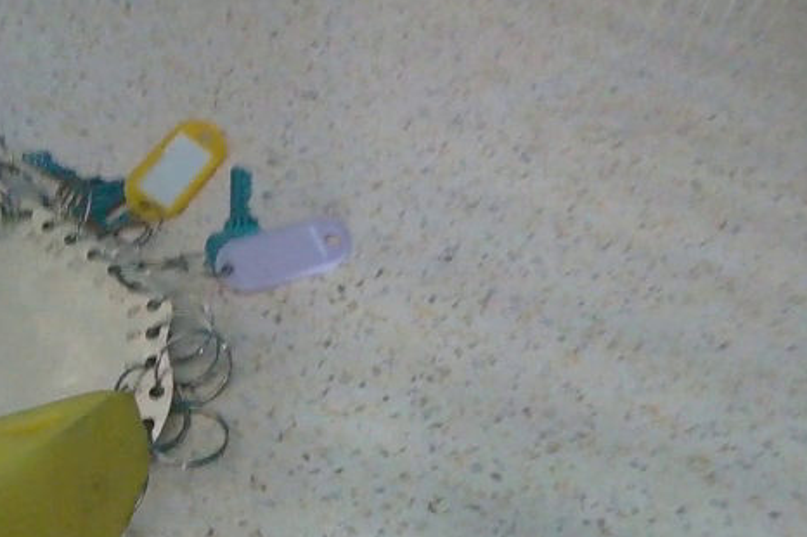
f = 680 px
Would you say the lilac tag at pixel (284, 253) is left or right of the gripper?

Left

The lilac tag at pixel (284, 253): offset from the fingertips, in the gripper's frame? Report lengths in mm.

Left: 69 mm / down: 63 mm / forward: 139 mm

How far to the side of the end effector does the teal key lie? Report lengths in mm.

Left: 91 mm

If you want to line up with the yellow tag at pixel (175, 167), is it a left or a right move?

Left

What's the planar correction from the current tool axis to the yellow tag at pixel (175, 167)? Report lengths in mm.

Left: 114 mm / down: 40 mm

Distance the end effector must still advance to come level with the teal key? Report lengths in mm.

Roughly 157 mm

